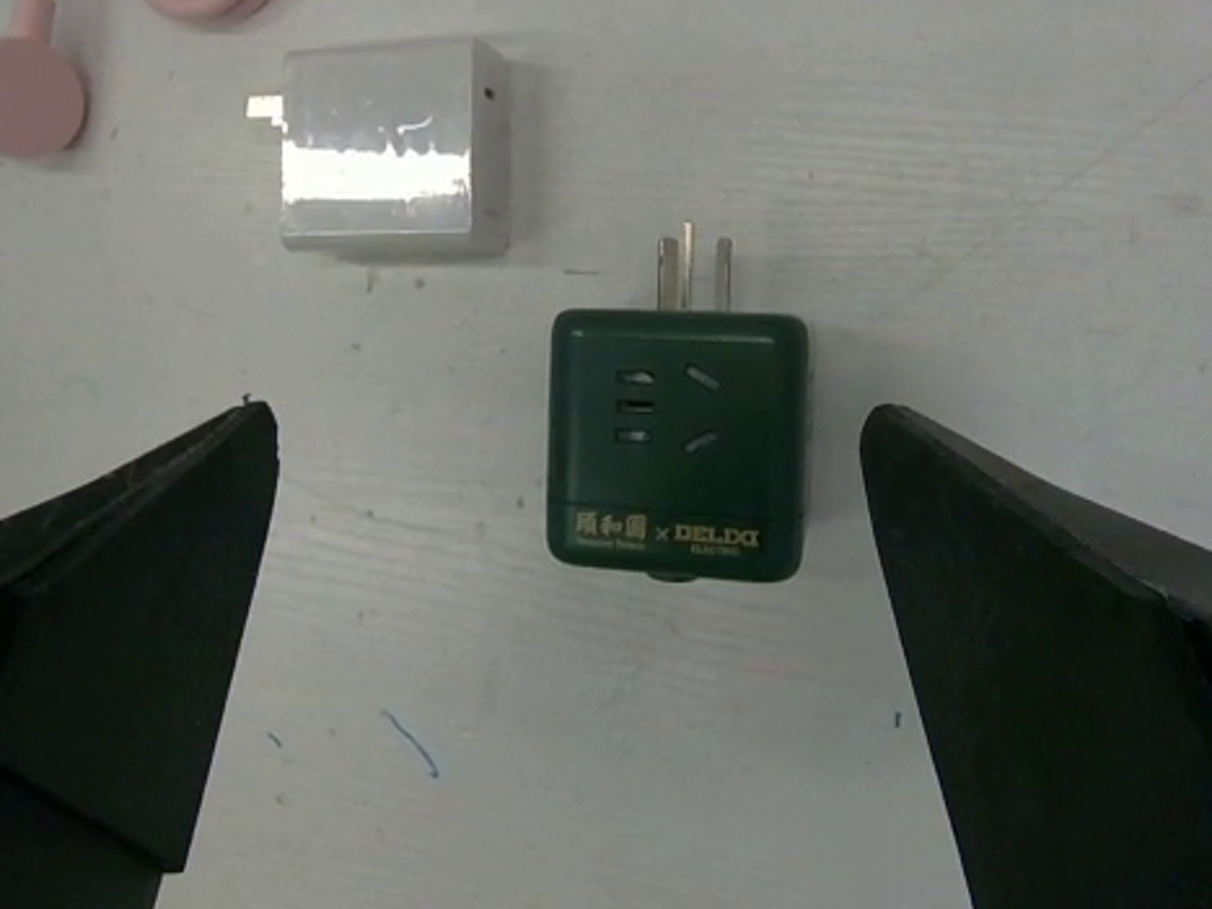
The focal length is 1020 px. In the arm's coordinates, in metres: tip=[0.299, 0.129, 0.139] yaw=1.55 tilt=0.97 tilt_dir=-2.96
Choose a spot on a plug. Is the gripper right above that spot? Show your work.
Plug: pixel (679, 402)
Spot straight below the gripper: (661, 413)
Gap right in the picture ~ 0.004 m
Gap up in the picture ~ 0.002 m
Picture right, in the arm's axes = (cos(yaw), sin(yaw)) = (cos(1.55), sin(1.55)) = (0.021, 1.000)
Picture up, in the arm's axes = (-sin(yaw), cos(yaw)) = (-1.000, 0.021)
Move = gap right * picture right + gap up * picture up = 0.004 * (0.021, 1.000) + 0.002 * (-1.000, 0.021) = (-0.002, 0.004) m
New position = tip + move = (0.299, 0.129) + (-0.002, 0.004) = (0.297, 0.133) m
Length of the move = sqrt((-0.002)**2 + 0.004**2) = 0.004 m
Lined up (within 0.02 m)? 0.004 < 0.02, so yes
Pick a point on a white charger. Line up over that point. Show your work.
White charger: pixel (392, 125)
Spot straight below the gripper: (661, 413)
Gap right in the picture ~ -0.076 m
Gap up in the picture ~ 0.072 m
Picture right, in the arm's axes = (cos(yaw), sin(yaw)) = (cos(1.55), sin(1.55)) = (0.021, 1.000)
Picture up, in the arm's axes = (-sin(yaw), cos(yaw)) = (-1.000, 0.021)
Move = gap right * picture right + gap up * picture up = -0.076 * (0.021, 1.000) + 0.072 * (-1.000, 0.021) = (-0.074, -0.074) m
New position = tip + move = (0.299, 0.129) + (-0.074, -0.074) = (0.225, 0.055) m
Length of the move = sqrt((-0.074)**2 + (-0.074)**2) = 0.105 m
Lined up to begin with (within 0.02 m)? 0.105 >= 0.02, so no
